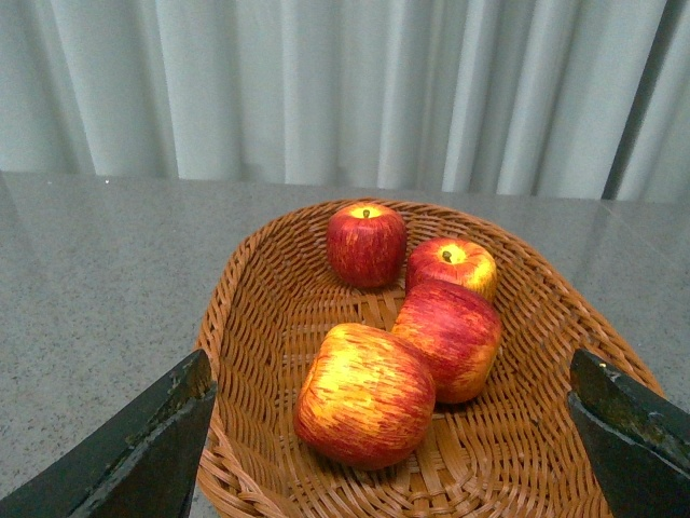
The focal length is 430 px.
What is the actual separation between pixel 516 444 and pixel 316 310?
177 mm

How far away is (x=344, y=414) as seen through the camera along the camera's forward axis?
0.194 metres

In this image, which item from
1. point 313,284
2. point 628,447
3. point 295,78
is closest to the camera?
point 628,447

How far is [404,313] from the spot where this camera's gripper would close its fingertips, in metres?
0.152

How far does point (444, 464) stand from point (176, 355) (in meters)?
0.203

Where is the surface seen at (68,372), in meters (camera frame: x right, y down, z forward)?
(-0.195, 0.075, 0.300)

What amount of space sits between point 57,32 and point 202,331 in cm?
57.2

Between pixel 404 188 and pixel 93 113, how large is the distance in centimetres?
47.1

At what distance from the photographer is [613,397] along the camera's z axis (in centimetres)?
8.2

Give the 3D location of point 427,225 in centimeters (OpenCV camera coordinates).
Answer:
(7.8, -3.8, 40.6)

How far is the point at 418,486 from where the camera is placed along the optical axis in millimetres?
221

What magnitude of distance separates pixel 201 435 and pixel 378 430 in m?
0.119

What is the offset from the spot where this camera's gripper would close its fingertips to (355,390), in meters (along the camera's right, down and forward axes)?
(-0.004, 0.035, 0.094)

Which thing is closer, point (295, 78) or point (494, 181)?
point (295, 78)

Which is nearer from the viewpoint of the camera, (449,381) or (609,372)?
(609,372)

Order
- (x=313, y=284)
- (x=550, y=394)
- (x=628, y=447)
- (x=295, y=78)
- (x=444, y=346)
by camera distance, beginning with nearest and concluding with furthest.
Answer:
(x=628, y=447) → (x=444, y=346) → (x=550, y=394) → (x=313, y=284) → (x=295, y=78)

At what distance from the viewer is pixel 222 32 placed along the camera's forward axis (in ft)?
1.896

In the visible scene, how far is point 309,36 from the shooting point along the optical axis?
0.555 meters

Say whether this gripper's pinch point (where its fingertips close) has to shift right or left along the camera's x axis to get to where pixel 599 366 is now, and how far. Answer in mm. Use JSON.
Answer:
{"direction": "right", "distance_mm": 45}

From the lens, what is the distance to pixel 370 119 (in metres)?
0.634

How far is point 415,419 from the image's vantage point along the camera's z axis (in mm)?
200

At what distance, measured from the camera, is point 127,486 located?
0.212 ft

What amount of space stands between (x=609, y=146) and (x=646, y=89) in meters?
0.082

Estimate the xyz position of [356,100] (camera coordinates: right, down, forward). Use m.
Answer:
(0.017, -0.241, 0.628)

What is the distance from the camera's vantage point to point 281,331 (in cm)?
32.6

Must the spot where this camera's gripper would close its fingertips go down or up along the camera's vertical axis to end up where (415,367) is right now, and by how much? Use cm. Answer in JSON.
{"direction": "down", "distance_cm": 2.8}

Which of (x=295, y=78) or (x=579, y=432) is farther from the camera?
(x=295, y=78)
